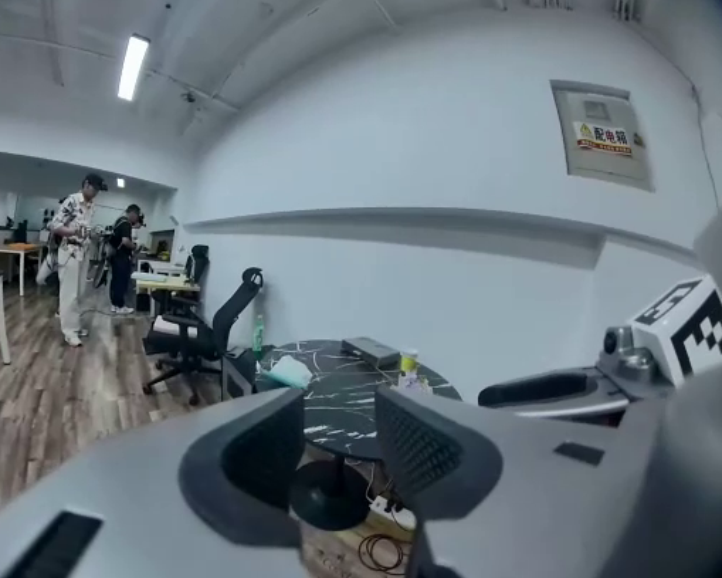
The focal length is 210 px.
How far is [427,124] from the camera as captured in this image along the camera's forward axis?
3.063ft

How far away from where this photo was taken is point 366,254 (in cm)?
126.4

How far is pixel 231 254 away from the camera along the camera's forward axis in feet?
6.864

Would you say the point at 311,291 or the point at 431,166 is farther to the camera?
the point at 311,291

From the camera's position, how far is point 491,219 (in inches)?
35.99

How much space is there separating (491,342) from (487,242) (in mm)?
467

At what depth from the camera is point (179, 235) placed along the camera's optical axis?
3006mm

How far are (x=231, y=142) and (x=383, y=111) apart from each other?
7.006 ft

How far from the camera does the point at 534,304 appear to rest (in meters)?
0.836

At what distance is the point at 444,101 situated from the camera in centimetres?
88.1

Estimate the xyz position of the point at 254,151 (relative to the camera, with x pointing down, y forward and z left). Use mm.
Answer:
(-1374, 1734, 1020)

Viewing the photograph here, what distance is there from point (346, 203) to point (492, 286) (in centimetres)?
86.8

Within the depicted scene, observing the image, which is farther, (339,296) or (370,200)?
(339,296)

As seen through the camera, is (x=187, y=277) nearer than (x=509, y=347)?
No

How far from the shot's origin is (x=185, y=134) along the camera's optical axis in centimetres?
238.7

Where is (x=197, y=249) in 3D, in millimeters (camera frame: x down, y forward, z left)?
(-550, 2421, 2226)

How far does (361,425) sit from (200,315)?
9.895 ft
